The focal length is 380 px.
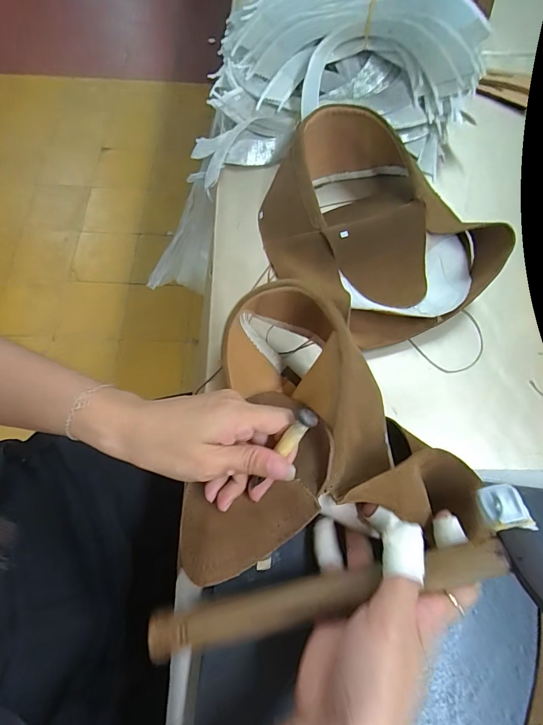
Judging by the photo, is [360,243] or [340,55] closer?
[360,243]

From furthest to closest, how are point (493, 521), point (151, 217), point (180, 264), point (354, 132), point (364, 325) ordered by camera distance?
point (151, 217) > point (180, 264) > point (354, 132) > point (364, 325) > point (493, 521)

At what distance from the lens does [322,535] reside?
27.8 cm

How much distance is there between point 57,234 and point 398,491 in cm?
143.1

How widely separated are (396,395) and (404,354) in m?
0.043

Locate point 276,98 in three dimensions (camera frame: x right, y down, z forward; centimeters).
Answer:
(0.6, -31.1, 45.4)

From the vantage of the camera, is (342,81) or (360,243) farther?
(342,81)

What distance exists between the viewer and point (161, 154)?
59.14 inches

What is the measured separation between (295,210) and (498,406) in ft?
0.906

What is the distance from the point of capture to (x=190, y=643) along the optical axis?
255 millimetres

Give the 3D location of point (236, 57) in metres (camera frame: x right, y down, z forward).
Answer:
(-0.044, -0.382, 0.482)

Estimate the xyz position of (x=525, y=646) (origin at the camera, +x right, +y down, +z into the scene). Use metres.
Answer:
(0.178, 0.198, 0.269)

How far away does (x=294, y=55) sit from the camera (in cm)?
44.7

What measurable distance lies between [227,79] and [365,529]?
53.5 cm

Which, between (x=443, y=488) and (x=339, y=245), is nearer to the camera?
(x=443, y=488)

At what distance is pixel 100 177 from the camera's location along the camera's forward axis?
1.470m

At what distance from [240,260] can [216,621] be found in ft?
1.059

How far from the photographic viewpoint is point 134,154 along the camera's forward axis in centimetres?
149.1

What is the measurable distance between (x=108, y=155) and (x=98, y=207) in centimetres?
27.7

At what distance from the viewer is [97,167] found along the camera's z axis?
1.467 meters

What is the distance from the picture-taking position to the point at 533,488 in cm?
32.2

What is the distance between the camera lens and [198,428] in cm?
24.7

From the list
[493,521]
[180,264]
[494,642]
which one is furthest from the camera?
[180,264]
